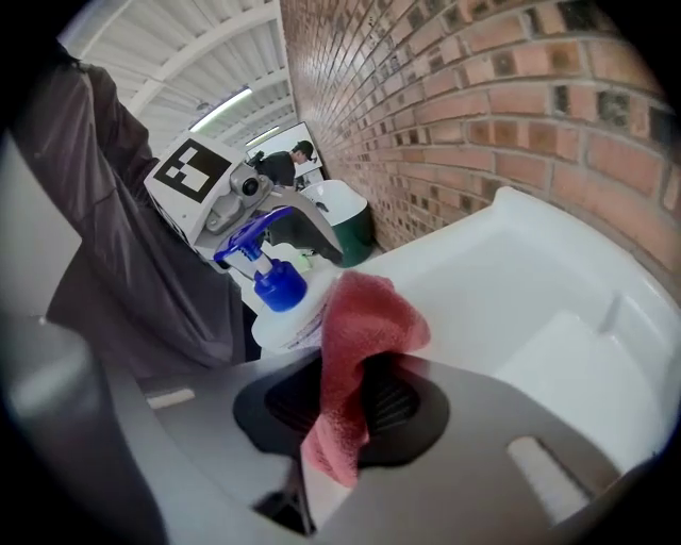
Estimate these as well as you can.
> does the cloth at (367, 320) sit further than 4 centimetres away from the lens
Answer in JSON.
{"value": true}
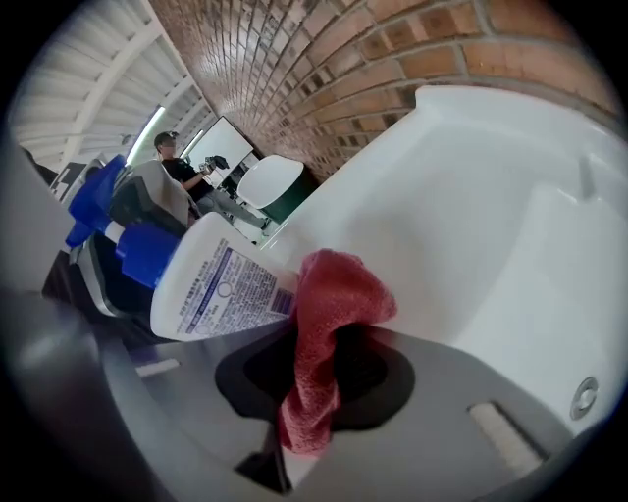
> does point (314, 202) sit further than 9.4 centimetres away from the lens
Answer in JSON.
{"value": true}
